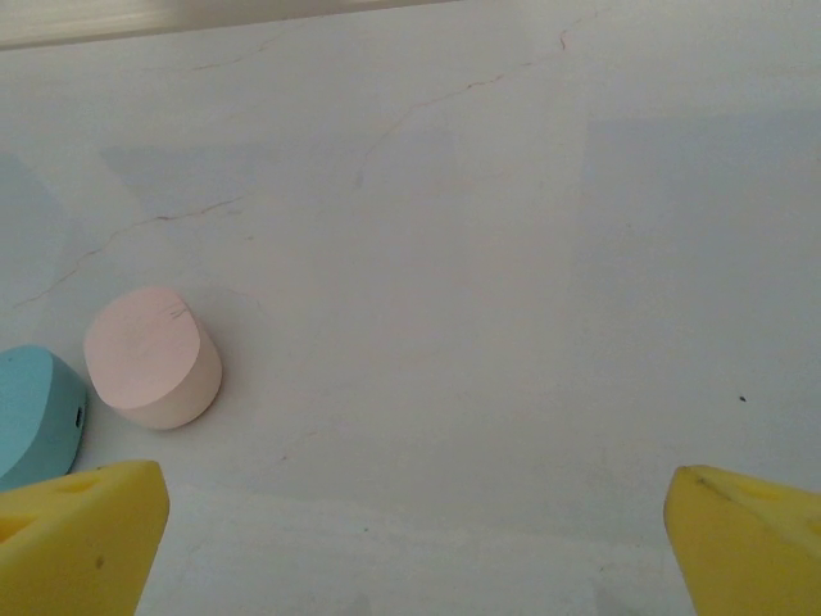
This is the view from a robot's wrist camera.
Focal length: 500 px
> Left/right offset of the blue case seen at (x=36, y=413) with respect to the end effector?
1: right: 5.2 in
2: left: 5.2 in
2: left: 5.2 in
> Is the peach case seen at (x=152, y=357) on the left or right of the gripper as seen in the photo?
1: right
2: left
2: left
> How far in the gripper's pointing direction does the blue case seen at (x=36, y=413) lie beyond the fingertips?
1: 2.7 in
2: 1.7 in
1: 2.7 in
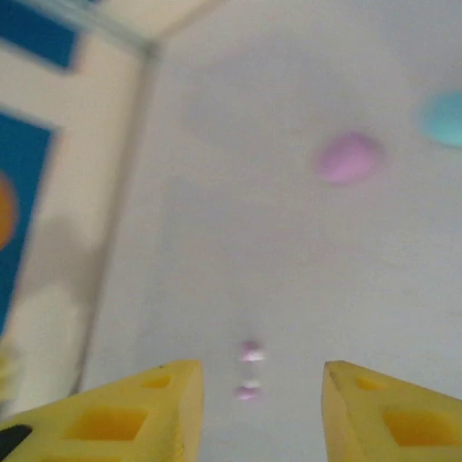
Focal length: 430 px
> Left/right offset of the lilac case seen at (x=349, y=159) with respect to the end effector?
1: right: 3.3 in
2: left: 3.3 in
1: right: 3.3 in
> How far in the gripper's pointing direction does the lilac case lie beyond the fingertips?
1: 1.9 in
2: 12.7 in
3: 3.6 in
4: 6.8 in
2: 12.7 in
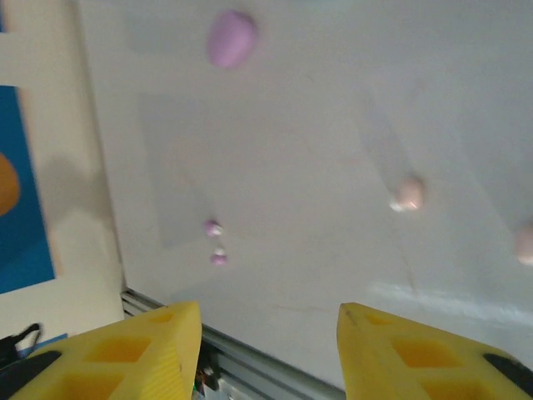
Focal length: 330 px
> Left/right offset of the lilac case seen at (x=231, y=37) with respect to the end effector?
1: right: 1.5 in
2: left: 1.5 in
2: left: 1.5 in
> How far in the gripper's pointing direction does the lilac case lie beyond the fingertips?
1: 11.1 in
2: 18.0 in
1: 11.1 in
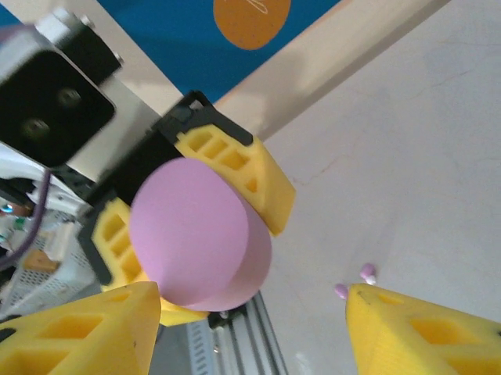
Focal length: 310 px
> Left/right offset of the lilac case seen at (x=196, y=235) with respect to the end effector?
Left: 0.7 in
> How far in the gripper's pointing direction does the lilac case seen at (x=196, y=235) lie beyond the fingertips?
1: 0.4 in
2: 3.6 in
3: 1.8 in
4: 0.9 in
1: 0.4 in
